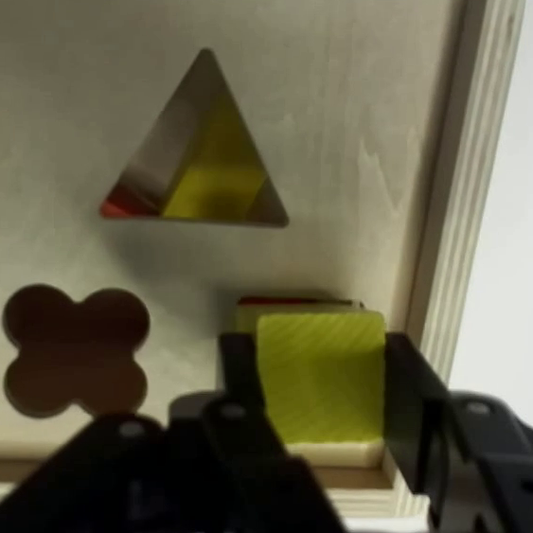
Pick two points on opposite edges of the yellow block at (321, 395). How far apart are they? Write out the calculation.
Physical span ~ 3.0 cm
Edge pixels: (320, 312), (323, 442)
Span in pixels = sqrt((323 - 320)**2 + (442 - 312)**2) = 130 px
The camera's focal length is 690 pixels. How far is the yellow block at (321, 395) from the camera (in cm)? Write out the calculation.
Distance = focal length * physical span / span in pixels = 690 * 3.0 / 130 = 15.9 cm
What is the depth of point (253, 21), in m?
0.164
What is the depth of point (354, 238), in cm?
18.3
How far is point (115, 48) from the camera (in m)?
0.163
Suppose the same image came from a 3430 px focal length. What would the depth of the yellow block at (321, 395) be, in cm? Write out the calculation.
Distance = focal length * physical span / span in pixels = 3430 * 3.0 / 130 = 79.2 cm
